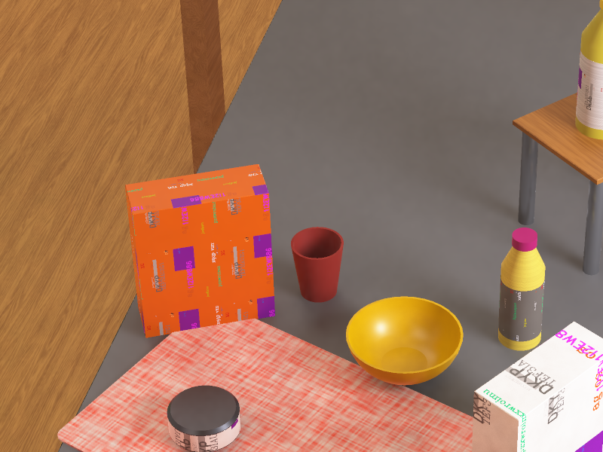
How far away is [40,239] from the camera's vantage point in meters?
3.646

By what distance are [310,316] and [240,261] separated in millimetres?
128

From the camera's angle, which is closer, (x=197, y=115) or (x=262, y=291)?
(x=262, y=291)

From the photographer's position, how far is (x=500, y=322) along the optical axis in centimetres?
232.1

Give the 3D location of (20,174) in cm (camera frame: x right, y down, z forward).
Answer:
(-56.6, -10.4, 381.6)

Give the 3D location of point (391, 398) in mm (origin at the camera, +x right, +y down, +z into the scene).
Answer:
(108, 206, 2259)

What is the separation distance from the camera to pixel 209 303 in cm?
235.3

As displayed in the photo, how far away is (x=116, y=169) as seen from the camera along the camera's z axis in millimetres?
3821

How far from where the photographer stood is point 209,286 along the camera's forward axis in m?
2.336

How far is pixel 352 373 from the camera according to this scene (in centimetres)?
229.6

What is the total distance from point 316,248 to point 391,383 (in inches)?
9.70

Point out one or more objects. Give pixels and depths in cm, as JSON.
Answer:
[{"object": "cup", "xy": [317, 262], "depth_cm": 235.6}, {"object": "bowl", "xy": [404, 339], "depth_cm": 233.2}]

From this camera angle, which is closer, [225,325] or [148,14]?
[225,325]

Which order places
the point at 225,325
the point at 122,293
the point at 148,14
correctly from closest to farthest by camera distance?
the point at 225,325 < the point at 122,293 < the point at 148,14

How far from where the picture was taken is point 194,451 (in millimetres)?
2191

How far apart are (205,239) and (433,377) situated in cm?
32.1

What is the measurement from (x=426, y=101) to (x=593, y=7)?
369 mm

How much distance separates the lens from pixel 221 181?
2290 mm
